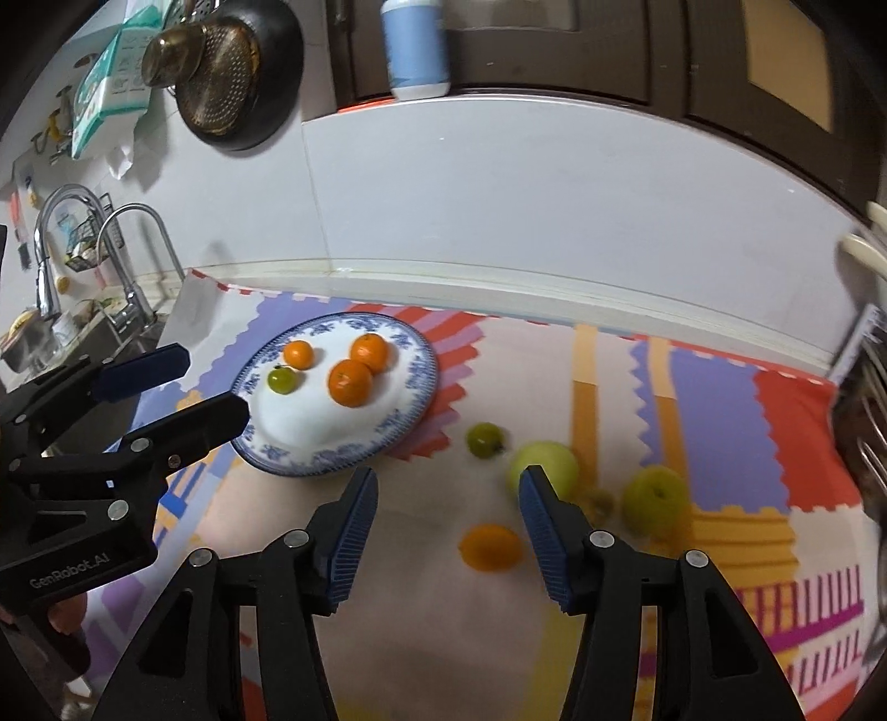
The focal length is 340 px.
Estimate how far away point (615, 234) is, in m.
0.285
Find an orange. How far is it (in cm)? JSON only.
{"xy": [349, 381], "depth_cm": 28.4}
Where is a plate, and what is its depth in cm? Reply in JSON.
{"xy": [297, 434], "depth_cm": 28.3}
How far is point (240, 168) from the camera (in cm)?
32.9
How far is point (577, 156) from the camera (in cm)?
24.3
